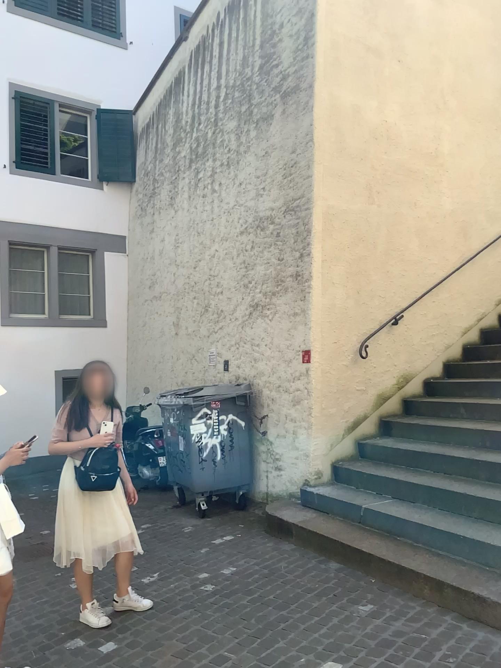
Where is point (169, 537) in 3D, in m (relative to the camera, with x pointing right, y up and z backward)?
(-0.73, -1.84, -4.98)

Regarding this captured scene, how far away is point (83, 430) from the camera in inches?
138

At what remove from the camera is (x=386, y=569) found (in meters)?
3.74

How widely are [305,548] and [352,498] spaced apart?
1.84 feet

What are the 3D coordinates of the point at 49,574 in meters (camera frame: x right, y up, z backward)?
(-1.60, -1.92, -4.42)

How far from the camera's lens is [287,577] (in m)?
3.83

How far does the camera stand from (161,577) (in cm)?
406

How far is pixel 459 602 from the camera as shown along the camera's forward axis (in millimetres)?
3162

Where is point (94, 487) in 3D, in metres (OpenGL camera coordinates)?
(-1.01, -1.00, -3.58)

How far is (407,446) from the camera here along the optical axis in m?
4.92

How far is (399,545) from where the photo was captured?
3799mm

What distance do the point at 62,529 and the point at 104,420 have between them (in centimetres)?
69

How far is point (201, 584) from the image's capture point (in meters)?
3.85

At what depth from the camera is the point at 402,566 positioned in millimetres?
3568
